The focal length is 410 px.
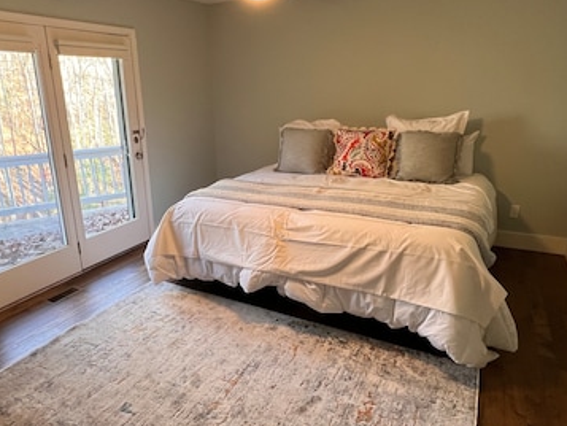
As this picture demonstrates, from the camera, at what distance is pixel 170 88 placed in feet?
12.7

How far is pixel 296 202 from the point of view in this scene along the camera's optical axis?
2628 mm

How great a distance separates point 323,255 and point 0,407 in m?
1.77

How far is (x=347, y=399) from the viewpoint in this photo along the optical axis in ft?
6.21

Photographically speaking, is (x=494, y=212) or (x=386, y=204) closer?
(x=386, y=204)

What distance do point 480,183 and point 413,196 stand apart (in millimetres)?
817

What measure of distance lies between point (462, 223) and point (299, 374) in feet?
3.86

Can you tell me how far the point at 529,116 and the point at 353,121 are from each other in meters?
1.37

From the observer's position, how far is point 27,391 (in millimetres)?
1802

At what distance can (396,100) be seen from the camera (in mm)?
3869

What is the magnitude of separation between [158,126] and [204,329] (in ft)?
7.16

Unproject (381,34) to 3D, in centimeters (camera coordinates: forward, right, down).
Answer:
(377, 82, -157)

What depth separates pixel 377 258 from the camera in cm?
220

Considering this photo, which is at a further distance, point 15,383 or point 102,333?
point 102,333

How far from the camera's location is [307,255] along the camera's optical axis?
7.72ft

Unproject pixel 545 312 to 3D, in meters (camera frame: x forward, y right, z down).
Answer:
(2.75, 1.57, 0.61)

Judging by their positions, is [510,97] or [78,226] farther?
[510,97]

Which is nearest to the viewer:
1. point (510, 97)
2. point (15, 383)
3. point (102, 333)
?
point (15, 383)

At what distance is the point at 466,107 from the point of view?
3680 mm

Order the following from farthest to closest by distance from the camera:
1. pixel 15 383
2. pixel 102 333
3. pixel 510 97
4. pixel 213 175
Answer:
pixel 213 175
pixel 510 97
pixel 102 333
pixel 15 383

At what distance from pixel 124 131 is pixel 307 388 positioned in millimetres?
2621

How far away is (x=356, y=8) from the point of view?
149 inches

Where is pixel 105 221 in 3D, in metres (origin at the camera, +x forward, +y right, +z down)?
(3.38, -1.59, 0.08)
